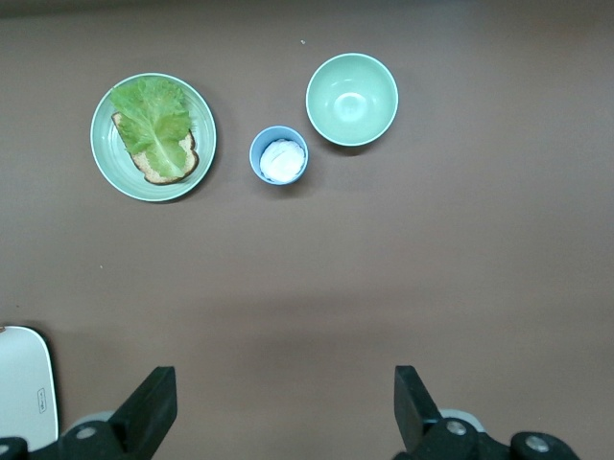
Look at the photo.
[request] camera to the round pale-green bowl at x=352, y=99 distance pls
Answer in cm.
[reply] 57.9 centimetres
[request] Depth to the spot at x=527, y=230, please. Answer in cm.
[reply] 59.9 centimetres
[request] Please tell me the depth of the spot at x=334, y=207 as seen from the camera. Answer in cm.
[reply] 60.5 centimetres
